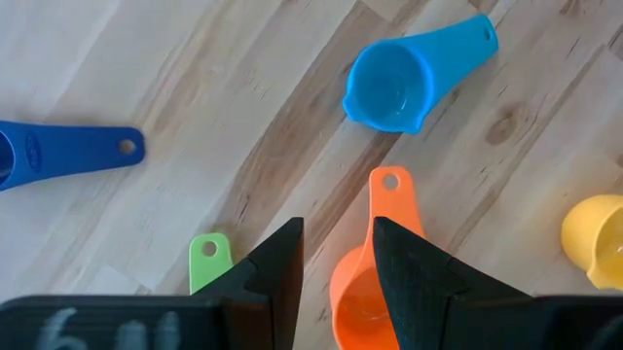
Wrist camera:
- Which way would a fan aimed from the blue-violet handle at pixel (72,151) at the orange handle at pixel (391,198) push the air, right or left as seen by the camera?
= right
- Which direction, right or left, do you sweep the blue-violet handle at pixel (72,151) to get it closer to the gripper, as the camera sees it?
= right
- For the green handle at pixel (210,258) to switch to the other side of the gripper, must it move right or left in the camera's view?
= right
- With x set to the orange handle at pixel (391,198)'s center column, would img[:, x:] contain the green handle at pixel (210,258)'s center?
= no
